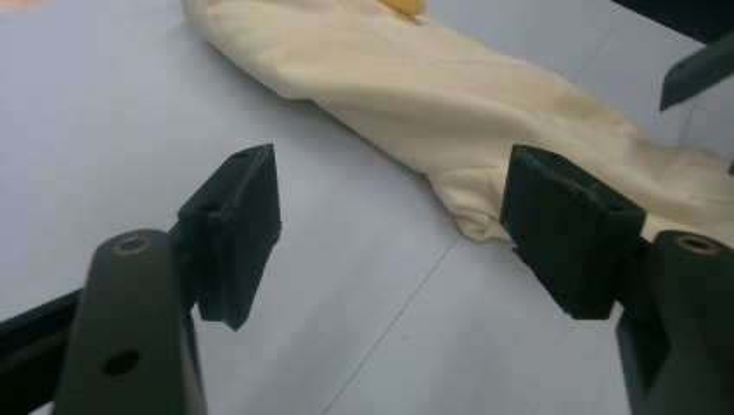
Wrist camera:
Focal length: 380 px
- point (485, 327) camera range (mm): 177
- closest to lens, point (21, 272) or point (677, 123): point (21, 272)
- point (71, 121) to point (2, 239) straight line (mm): 71
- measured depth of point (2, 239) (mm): 159
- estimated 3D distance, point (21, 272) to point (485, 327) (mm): 202
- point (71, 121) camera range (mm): 198
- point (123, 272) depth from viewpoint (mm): 68
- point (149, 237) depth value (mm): 77
